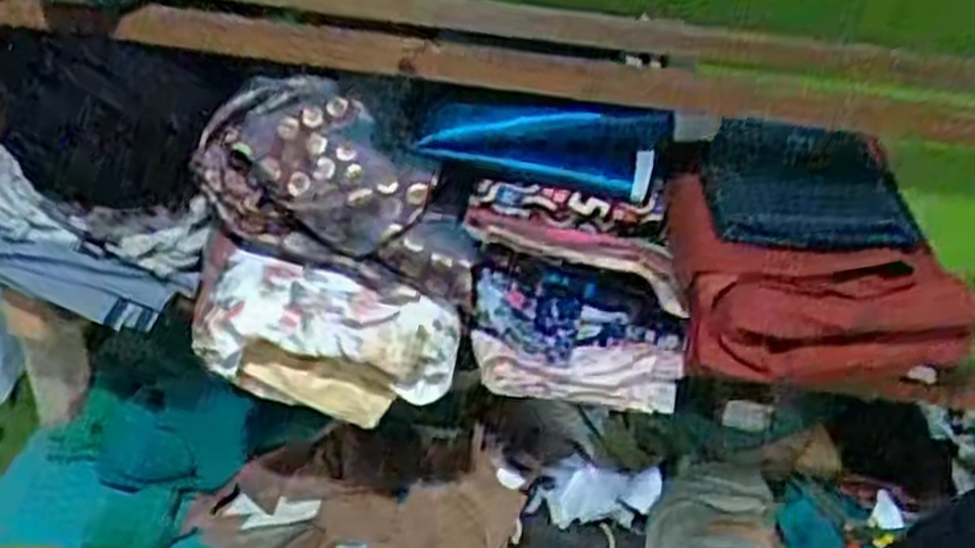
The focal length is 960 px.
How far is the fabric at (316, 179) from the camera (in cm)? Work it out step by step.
Edges: (190, 163), (476, 249)
Actual size ≈ 23.5 cm
Apparent size = √((476 - 190)² + (249 - 163)²) = 299 px
Depth = focal length × actual size / apparent size = 960 × 23.5 / 299 = 75.5 cm
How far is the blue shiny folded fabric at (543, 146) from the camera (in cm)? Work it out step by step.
Edges: (427, 111), (658, 161)
Actual size ≈ 18.8 cm
Apparent size = √((658 - 427)² + (161 - 111)²) = 236 px
Depth = focal length × actual size / apparent size = 960 × 18.8 / 236 = 76.5 cm
